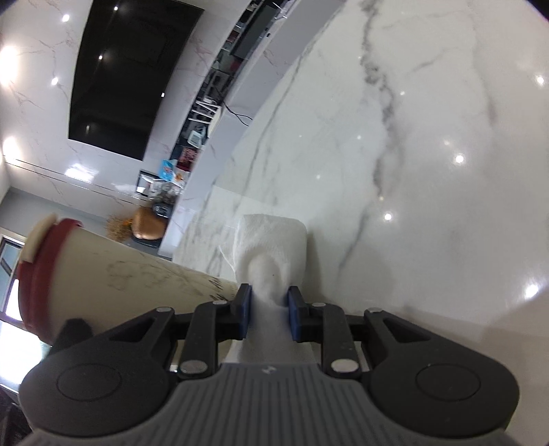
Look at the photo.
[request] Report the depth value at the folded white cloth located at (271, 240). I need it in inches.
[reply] 5.4
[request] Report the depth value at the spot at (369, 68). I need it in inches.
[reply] 6.4
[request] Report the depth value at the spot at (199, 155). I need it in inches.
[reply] 61.2
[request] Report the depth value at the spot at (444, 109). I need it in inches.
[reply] 3.9
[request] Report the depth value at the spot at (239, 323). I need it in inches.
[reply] 3.5
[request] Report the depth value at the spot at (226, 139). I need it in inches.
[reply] 55.0
